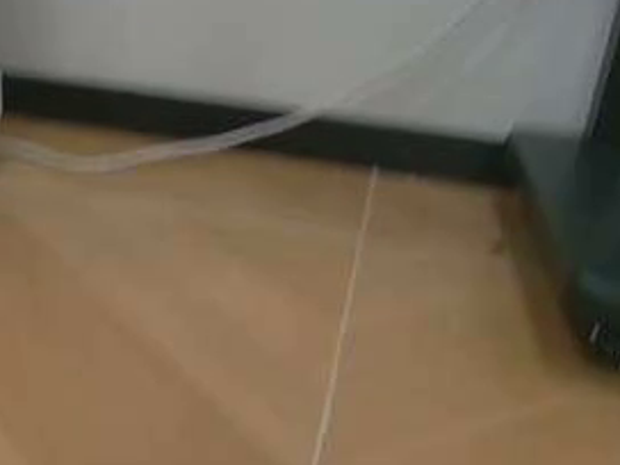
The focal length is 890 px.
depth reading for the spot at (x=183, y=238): 0.816 metres
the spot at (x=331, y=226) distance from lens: 0.892 metres
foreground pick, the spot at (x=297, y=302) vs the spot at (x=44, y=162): the spot at (x=297, y=302)
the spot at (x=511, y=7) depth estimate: 1.003 metres
